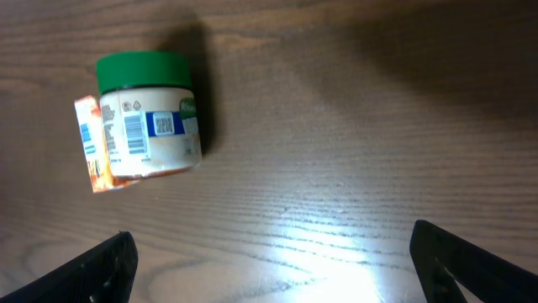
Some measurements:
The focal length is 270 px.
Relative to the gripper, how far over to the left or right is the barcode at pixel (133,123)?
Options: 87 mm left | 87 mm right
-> 87 mm left
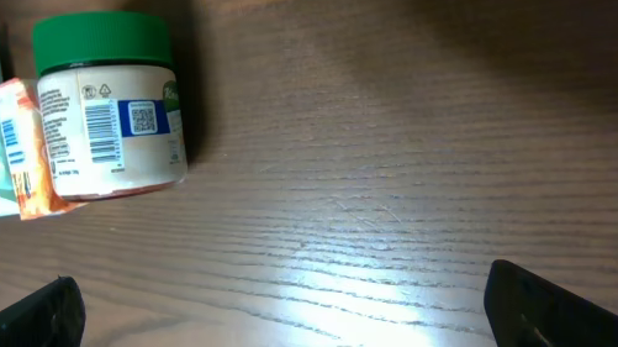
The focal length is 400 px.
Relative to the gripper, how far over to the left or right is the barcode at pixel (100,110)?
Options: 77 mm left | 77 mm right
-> 77 mm left
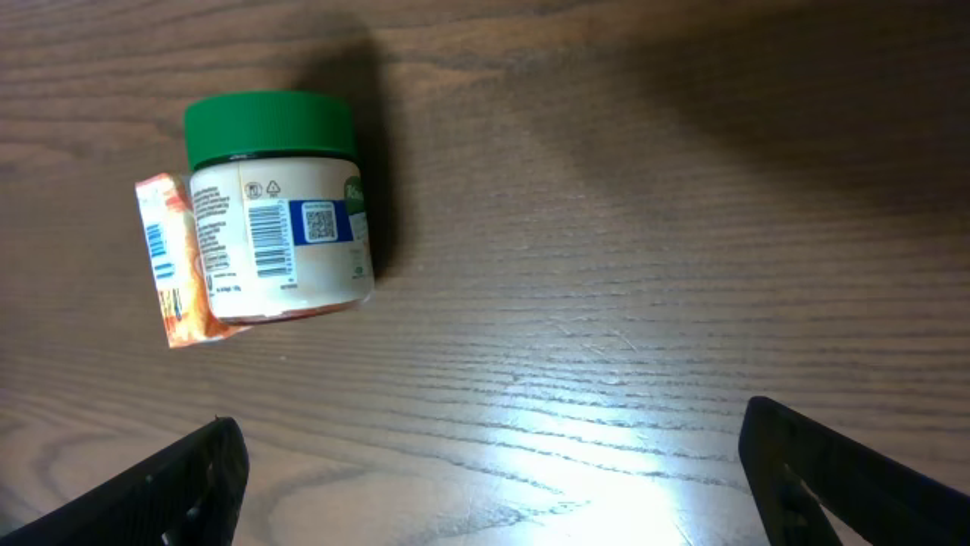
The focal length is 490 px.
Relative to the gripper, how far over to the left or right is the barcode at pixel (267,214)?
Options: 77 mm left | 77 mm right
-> 77 mm left
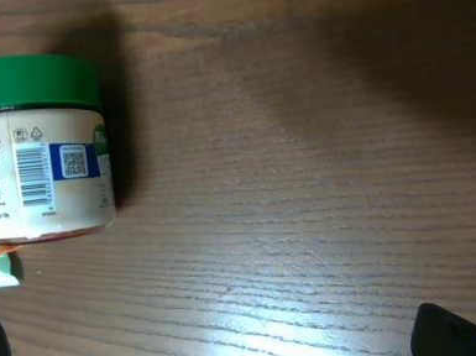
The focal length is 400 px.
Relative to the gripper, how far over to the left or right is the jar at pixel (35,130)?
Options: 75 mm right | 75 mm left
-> 75 mm left
